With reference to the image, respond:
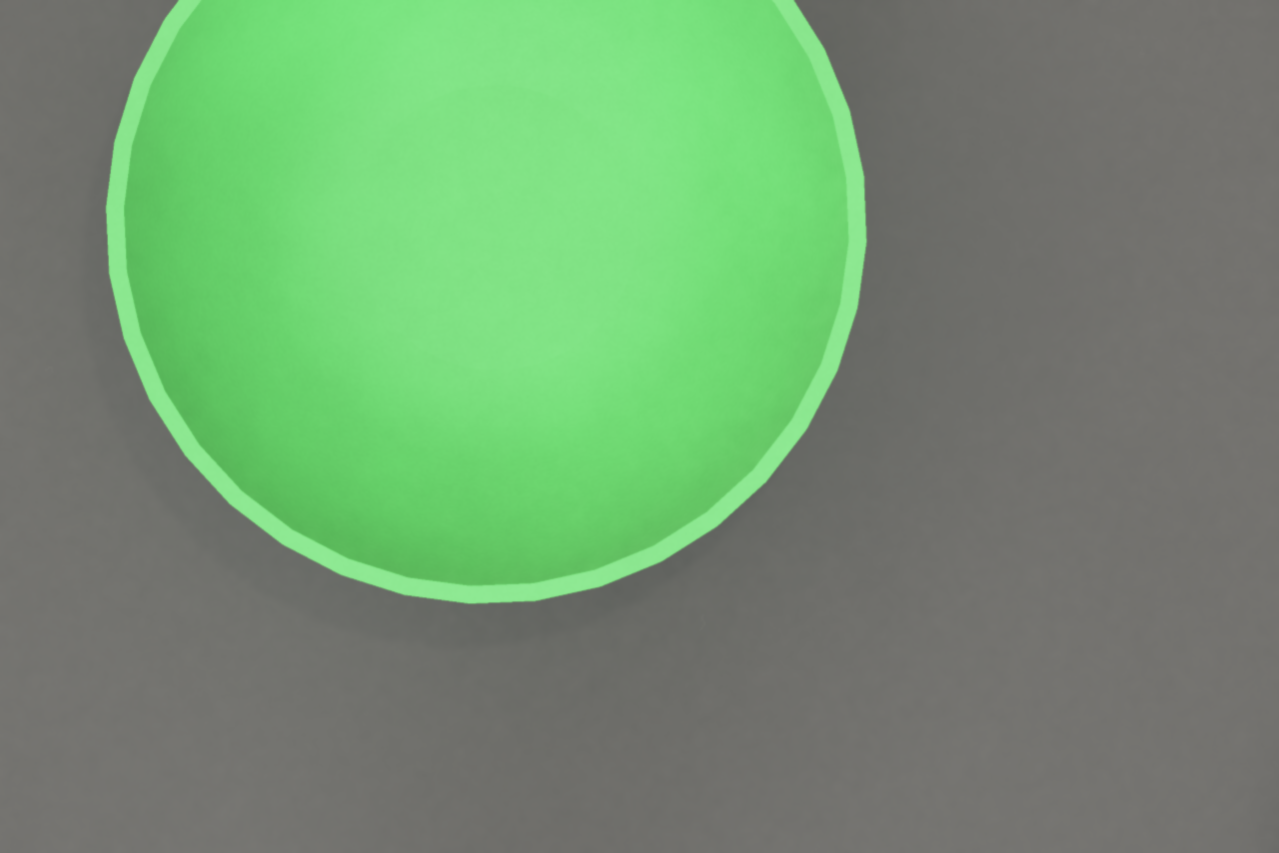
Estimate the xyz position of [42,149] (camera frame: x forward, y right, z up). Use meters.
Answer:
(0.700, -0.110, 0.051)

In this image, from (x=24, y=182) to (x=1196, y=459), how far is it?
22.3 centimetres

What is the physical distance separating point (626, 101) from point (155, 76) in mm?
91

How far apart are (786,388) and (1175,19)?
0.11 metres

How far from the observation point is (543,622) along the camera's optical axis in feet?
2.31

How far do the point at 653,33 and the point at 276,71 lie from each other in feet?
0.23

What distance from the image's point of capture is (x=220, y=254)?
68.2 cm

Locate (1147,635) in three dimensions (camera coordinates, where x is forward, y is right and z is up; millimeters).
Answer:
(703, 94, -39)

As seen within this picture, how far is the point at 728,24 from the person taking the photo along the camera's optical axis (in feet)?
2.20

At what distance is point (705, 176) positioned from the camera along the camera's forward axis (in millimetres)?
691

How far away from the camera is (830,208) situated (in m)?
0.66

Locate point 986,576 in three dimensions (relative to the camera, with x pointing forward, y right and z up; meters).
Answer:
(0.703, 0.064, -0.028)

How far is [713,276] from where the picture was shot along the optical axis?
69.1cm

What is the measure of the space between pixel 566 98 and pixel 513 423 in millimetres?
60

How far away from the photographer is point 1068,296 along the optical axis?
70.1 cm

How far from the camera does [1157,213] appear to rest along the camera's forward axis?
0.70 meters

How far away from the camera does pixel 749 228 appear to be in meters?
0.69

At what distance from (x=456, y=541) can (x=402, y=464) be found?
2.2cm
